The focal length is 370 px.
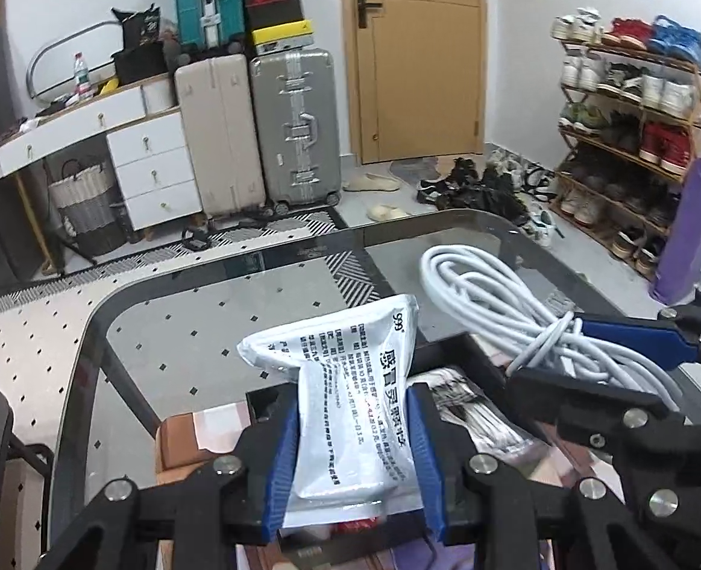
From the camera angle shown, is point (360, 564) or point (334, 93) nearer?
point (360, 564)

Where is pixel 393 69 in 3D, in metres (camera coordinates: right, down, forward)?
(0.240, -1.238, 1.858)

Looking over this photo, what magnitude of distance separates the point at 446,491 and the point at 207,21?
5.338ft

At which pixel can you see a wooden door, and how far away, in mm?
[413, 30], 1741 mm

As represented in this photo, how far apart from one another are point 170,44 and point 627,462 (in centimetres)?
177.3

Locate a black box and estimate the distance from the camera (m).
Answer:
[449,356], 0.286 m

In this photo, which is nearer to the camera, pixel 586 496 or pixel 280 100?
pixel 586 496

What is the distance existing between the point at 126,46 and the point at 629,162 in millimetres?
2181

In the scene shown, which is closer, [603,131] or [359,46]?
[603,131]

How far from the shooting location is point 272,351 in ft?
0.41

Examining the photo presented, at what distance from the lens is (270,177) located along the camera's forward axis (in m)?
1.55

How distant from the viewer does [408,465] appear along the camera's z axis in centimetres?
11.0

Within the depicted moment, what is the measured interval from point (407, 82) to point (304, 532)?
223.2cm

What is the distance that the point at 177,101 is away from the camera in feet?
4.22

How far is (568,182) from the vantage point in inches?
57.38

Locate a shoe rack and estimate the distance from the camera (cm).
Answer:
(630, 139), 106.0 cm

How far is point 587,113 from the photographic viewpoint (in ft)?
4.01

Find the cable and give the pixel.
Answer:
(509, 307)

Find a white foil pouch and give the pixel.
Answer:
(352, 410)

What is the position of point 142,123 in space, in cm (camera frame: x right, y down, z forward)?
(-84.9, -66.6, 123.9)

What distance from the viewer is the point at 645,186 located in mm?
1125

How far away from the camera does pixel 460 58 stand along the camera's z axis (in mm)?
1908
